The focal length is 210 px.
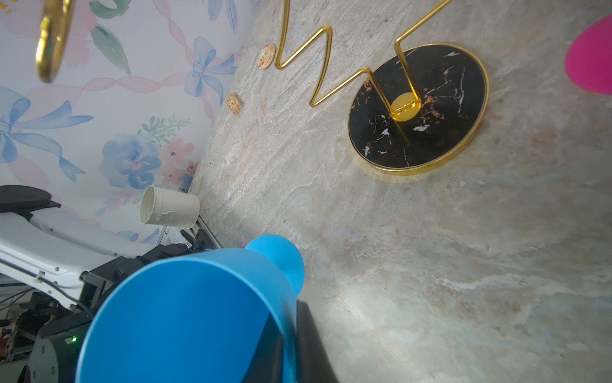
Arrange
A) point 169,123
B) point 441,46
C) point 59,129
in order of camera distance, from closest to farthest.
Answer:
point 441,46, point 59,129, point 169,123

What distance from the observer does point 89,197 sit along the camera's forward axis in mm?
552

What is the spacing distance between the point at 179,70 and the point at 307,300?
1.996ft

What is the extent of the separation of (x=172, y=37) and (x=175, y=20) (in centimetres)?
3.7

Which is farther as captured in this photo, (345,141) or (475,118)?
(345,141)

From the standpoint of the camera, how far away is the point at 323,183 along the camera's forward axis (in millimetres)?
350

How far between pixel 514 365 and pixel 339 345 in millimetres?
170

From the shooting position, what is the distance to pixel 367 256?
0.284 metres

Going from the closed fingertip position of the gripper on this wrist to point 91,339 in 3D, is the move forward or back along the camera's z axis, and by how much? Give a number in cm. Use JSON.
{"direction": "back", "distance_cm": 1.7}

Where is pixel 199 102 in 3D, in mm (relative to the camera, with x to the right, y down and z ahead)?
(-265, -246, 633)

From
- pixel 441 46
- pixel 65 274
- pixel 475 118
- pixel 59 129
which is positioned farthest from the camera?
pixel 59 129

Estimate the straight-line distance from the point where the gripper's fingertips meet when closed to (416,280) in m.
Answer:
0.214

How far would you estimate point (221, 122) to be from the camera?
23.98 inches

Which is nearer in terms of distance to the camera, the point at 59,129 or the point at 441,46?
the point at 441,46

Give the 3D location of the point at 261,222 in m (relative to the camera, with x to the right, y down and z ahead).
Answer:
(-0.056, 0.058, 0.423)

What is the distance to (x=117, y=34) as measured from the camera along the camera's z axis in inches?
18.43

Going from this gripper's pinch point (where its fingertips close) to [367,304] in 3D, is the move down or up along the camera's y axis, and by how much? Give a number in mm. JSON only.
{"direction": "down", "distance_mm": 84}

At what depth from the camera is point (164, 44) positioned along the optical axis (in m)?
0.530

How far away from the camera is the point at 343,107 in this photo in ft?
1.159

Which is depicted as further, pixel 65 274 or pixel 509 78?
pixel 65 274

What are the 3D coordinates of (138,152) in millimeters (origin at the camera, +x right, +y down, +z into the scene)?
(-408, -100, 581)

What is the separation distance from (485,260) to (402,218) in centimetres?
8.3

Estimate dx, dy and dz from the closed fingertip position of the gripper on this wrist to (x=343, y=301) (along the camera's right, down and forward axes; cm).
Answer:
(7.5, 9.0, 19.8)

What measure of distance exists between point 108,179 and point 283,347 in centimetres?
68.8

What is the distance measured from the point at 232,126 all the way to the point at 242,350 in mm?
516

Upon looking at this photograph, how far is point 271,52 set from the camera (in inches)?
19.95

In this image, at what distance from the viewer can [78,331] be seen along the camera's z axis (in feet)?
0.758
